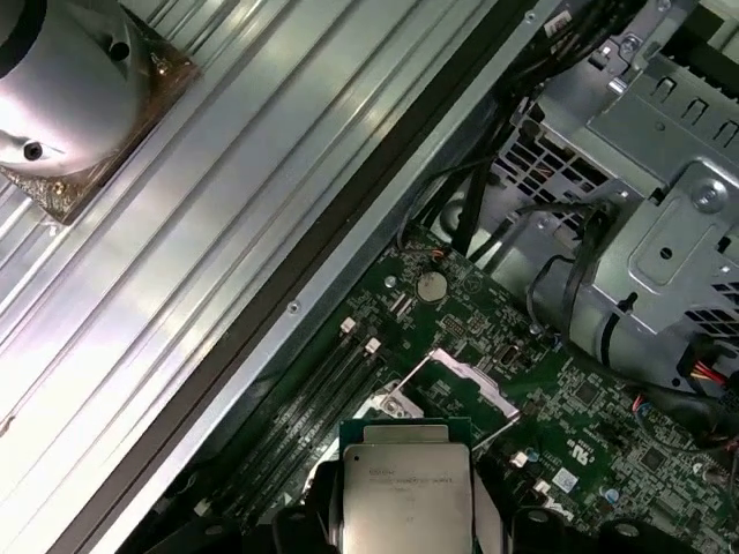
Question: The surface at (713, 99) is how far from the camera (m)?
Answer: 0.230

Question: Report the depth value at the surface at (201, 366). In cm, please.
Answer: 16.0

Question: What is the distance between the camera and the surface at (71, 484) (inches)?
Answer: 13.4

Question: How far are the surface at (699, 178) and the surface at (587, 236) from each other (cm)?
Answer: 5.9

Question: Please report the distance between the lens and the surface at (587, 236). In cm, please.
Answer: 23.8

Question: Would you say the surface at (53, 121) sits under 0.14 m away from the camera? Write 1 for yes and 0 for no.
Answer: 0

